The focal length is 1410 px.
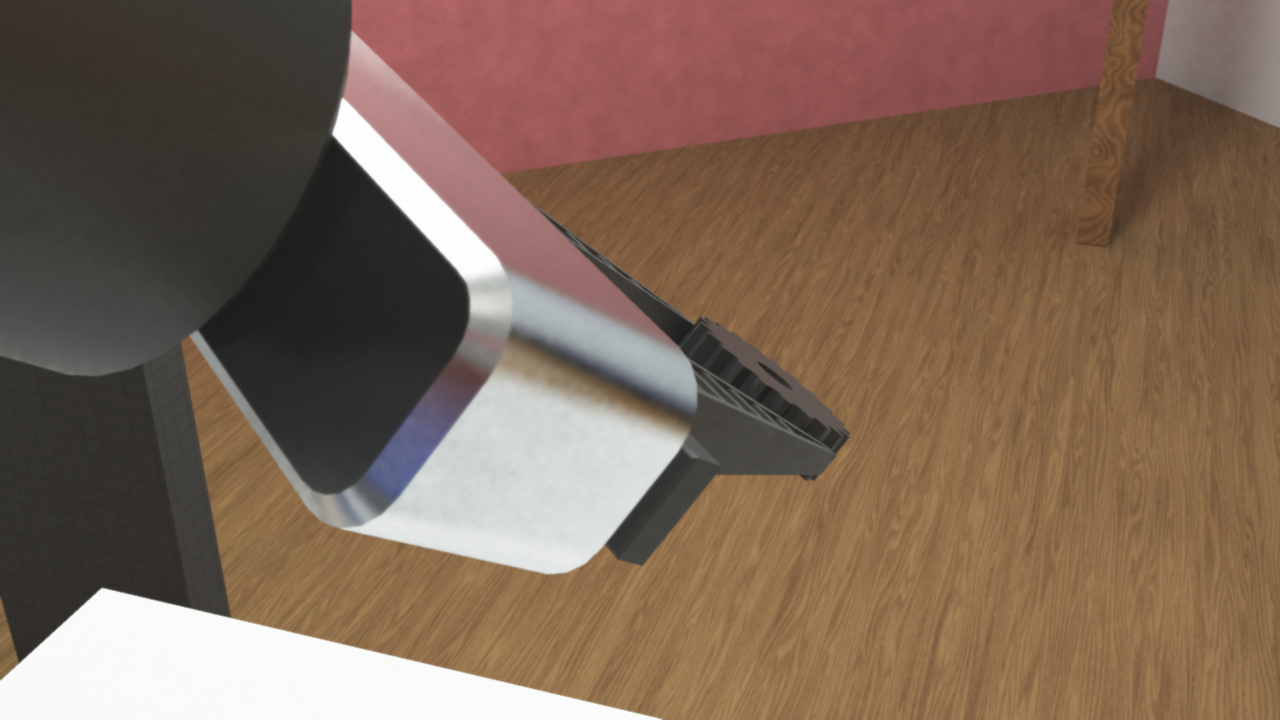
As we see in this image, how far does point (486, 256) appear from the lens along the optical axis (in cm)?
12.9

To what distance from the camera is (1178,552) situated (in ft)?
6.558

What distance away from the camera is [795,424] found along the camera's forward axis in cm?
25.1

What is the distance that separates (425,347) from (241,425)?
2.289 meters

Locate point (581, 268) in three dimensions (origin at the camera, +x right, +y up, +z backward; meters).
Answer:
(-0.006, 0.010, -0.156)

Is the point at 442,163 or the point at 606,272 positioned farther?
the point at 606,272

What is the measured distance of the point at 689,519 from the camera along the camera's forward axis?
2.078m

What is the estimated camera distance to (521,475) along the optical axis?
0.450 ft

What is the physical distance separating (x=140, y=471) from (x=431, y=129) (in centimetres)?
133.8

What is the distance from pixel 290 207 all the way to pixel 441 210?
0.051 feet

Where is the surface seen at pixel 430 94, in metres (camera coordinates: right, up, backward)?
(-0.472, 0.599, -3.181)

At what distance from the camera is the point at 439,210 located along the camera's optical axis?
13.4cm

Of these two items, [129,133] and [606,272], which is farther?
[606,272]

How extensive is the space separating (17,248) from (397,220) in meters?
0.033

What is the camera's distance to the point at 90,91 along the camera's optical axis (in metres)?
0.119

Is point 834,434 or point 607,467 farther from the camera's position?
point 834,434

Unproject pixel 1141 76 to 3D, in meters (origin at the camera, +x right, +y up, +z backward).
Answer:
(1.402, 0.792, -3.942)

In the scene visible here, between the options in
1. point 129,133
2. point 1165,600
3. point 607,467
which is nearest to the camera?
point 129,133

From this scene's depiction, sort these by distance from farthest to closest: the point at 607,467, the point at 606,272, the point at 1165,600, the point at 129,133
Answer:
the point at 1165,600 > the point at 606,272 > the point at 607,467 > the point at 129,133

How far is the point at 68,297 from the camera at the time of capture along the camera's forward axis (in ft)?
0.431

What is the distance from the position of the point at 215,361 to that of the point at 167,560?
55.30 inches

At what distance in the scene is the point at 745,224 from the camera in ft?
10.016
